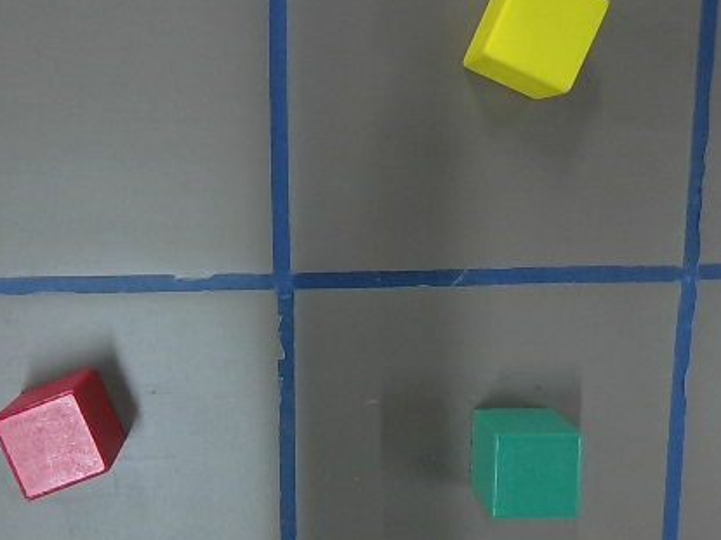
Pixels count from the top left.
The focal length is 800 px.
**Question:** how far is it the spot at (x=457, y=205) to the spot at (x=707, y=249)
Measure in centimetres. Answer in JSON.
**Answer:** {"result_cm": 15.4}

**Question:** What is the true 3D distance from the spot at (x=337, y=474) to the spot at (x=702, y=252) (centimetres)? Answer in JSON.
**Answer:** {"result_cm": 25.7}

**Question:** How far into the scene is the spot at (x=376, y=304), counting from the camera (centimetres)? Answer in JSON.
**Answer:** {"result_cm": 47.8}

**Question:** What depth does the camera see the spot at (x=91, y=160) at (centimetres)? Answer in JSON.
**Answer:** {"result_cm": 44.9}

**Question:** what depth is the spot at (x=337, y=474) at
Measure in centimetres. Answer in JSON.
**Answer:** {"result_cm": 48.8}

**Question:** Quick check: how far is the spot at (x=376, y=304) from the spot at (x=91, y=160) (centimetres)? Answer in JSON.
**Answer:** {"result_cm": 18.4}

